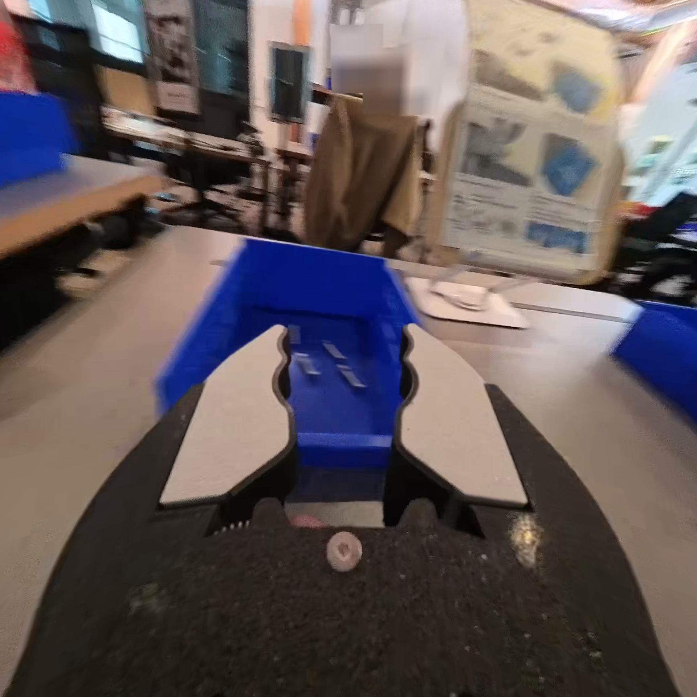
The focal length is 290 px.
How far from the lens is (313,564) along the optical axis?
0.156 feet

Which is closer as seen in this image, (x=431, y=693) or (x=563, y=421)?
(x=431, y=693)

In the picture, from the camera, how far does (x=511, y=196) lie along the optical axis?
0.453 metres

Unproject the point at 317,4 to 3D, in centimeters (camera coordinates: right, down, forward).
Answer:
(-39.8, -435.3, 370.4)

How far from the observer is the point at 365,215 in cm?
168.4

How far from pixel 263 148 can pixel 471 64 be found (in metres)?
2.070

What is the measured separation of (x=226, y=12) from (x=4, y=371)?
5.839 meters

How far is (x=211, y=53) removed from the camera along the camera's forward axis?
4.115 m

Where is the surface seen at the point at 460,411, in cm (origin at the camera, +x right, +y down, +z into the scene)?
(3.1, 1.8, 8.1)

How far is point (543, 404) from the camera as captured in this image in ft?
1.324

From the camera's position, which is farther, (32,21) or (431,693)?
(32,21)

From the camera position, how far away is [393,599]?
44 mm

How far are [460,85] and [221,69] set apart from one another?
11.603ft

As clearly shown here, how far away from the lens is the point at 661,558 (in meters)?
0.264

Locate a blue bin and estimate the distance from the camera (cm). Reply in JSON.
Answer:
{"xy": [313, 279], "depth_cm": 44.2}

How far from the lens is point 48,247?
1.374 ft

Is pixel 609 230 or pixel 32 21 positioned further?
pixel 32 21

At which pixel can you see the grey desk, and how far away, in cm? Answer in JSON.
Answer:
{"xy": [94, 339], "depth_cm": 34.2}

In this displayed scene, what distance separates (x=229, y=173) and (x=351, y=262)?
2396 mm

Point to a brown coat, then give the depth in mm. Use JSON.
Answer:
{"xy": [362, 170], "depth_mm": 1551}
